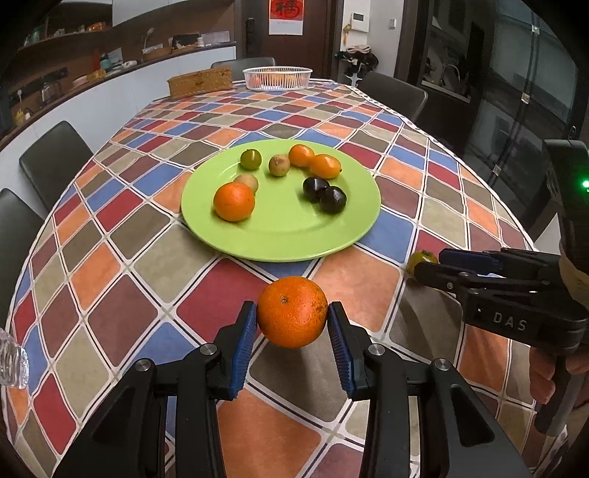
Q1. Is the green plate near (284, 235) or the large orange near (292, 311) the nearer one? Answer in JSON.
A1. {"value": "large orange"}

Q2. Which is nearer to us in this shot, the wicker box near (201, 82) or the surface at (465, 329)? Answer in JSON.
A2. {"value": "surface at (465, 329)"}

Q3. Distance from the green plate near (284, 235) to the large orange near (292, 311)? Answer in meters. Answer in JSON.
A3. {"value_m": 0.101}

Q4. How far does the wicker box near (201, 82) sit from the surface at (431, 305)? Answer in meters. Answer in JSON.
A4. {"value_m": 0.947}

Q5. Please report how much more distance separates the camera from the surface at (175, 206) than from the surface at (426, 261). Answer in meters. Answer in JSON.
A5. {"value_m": 0.086}

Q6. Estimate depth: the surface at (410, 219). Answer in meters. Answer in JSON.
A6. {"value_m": 0.238}

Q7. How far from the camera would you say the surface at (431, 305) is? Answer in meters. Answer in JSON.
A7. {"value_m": 0.169}

